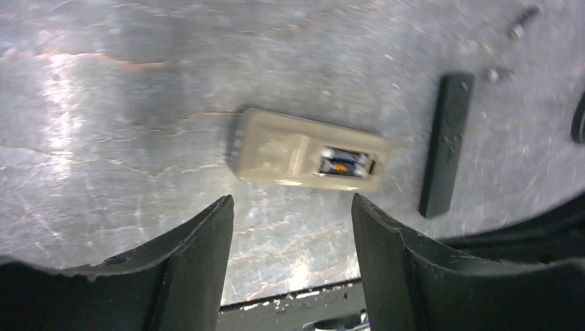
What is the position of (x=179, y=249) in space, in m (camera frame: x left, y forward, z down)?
(0.033, 0.084, 0.024)

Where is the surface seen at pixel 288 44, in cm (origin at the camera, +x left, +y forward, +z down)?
(0.6, 19.9, -8.2)

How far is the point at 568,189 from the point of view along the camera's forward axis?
0.509m

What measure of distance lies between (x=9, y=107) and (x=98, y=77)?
1.66 inches

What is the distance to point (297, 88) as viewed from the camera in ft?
0.698

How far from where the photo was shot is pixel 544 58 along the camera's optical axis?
34.5cm

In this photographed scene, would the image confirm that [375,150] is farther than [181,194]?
Yes

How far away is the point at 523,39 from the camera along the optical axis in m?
0.316

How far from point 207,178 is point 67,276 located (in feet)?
0.541

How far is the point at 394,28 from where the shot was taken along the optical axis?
0.771 feet

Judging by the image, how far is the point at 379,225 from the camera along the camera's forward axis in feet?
0.340

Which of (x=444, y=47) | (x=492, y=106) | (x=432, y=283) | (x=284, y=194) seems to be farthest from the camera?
(x=492, y=106)

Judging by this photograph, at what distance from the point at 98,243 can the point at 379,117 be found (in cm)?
22.6

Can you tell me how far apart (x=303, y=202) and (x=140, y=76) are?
149 mm

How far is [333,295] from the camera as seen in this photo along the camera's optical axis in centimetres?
30.4

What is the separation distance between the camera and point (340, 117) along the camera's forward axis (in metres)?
0.238

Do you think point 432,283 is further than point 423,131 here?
No

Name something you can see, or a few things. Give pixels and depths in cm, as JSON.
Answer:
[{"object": "remote", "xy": [307, 148], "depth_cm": 20.8}, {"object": "slim dark strip", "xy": [447, 145], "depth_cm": 29.2}]
